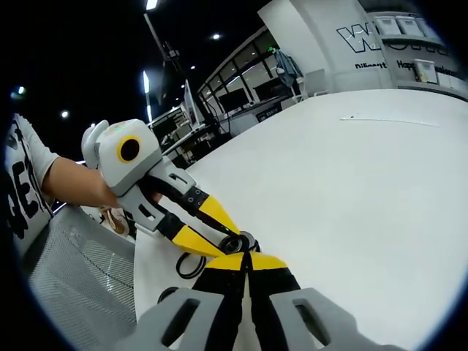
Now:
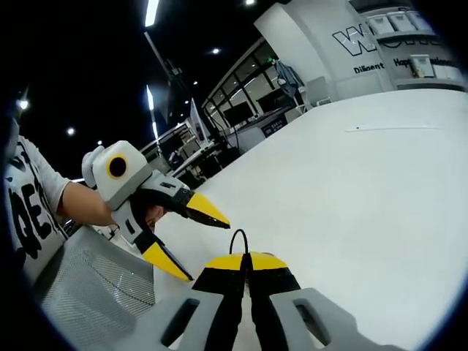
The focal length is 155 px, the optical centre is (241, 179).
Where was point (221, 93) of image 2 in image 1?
[218, 79]
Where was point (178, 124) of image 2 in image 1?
[173, 108]
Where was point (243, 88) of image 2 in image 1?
[241, 75]
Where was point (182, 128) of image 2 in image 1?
[176, 112]
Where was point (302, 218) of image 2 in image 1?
[291, 199]
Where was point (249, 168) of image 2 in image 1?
[240, 150]
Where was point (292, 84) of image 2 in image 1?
[290, 74]
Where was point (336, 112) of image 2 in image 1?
[332, 103]
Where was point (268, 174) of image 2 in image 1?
[259, 156]
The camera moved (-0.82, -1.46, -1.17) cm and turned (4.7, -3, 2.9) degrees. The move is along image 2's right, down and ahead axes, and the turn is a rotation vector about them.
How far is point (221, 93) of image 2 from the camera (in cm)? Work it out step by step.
Match in image 1: (218, 79)
Lens distortion: too large to triangulate
Estimated depth ≈ 438.8 cm
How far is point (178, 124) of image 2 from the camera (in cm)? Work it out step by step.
Match in image 1: (173, 108)
Lens distortion: too large to triangulate
Estimated depth ≈ 495.6 cm
